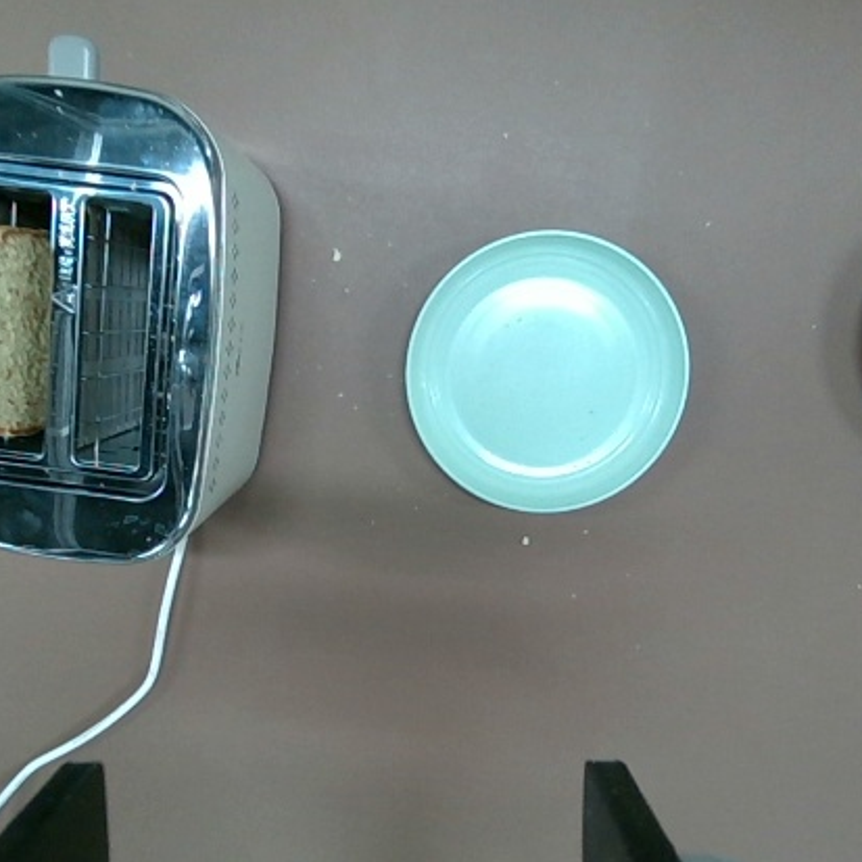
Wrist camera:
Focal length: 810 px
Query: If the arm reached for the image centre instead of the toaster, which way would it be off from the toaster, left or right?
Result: Right
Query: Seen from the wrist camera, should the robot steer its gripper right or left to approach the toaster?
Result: Left
